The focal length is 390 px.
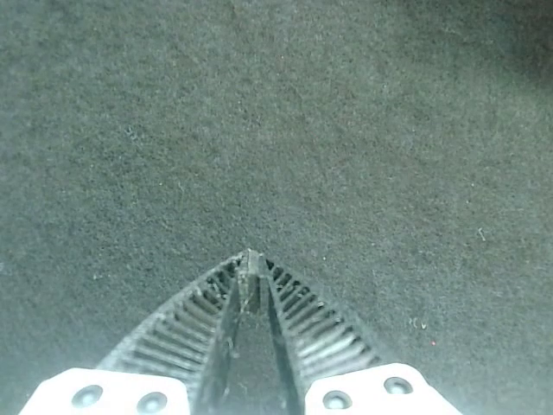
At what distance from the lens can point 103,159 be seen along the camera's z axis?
17.9cm

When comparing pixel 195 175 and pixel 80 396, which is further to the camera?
pixel 195 175

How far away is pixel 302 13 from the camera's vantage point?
0.188 metres

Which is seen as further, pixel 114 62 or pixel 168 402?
pixel 114 62

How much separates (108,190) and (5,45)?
87 millimetres

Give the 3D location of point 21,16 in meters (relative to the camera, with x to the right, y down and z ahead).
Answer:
(-0.127, -0.092, 0.186)

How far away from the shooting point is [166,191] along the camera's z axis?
177 millimetres

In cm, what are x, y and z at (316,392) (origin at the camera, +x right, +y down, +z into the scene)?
(0.6, 3.6, 7.5)

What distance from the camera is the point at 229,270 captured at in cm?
12.3

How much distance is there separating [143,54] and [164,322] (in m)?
0.138

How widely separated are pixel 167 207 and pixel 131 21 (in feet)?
0.301

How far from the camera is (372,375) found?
0.262ft

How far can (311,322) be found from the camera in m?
0.100

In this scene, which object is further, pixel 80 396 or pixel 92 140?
pixel 92 140

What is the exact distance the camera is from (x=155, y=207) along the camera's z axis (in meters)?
0.176

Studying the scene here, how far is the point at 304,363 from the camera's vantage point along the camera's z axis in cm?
8.8

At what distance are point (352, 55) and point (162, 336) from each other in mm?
152

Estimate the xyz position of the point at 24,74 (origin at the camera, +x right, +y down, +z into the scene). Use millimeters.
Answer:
(-123, -63, 183)

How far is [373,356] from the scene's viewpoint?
0.089 meters

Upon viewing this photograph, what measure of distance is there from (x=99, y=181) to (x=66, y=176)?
0.016 meters

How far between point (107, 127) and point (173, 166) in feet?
0.117
